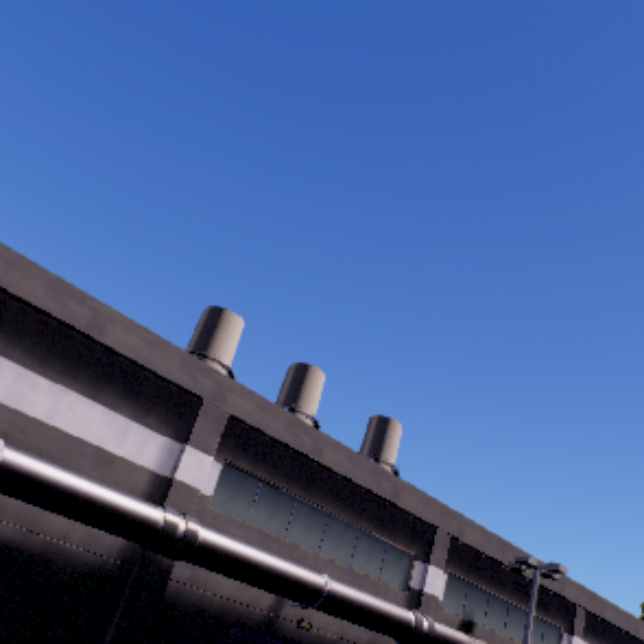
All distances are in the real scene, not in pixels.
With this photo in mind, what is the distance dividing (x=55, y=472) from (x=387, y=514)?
1241 cm

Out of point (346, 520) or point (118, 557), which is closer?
point (118, 557)

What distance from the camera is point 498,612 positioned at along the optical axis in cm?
2784

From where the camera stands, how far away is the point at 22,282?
59.8ft

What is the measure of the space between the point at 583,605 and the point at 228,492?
68.0 feet

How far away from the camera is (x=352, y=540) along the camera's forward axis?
2357cm

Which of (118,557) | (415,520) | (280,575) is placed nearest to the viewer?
(118,557)

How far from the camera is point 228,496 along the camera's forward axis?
20.9m

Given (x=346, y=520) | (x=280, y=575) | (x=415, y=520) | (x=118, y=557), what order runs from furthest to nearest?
1. (x=415, y=520)
2. (x=346, y=520)
3. (x=280, y=575)
4. (x=118, y=557)

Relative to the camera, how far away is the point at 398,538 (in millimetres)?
24828

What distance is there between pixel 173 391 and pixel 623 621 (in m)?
27.6

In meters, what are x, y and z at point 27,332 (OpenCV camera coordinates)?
(-7.13, 0.50, 18.25)

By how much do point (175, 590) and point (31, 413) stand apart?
19.9 feet

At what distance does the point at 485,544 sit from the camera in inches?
1085

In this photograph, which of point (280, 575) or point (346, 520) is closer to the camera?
point (280, 575)

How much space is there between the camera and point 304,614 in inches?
844

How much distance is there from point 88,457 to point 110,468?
637 mm

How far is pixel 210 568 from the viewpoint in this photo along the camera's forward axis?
18.5 metres

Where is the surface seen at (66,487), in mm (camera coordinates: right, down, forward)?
(-5748, 3982, 16395)

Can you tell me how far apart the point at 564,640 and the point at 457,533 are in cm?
966

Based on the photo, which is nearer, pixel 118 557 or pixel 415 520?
pixel 118 557

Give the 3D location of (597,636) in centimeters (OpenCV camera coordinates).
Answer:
(1392, 1603, 3219)

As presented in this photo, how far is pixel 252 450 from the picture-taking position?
21.6m
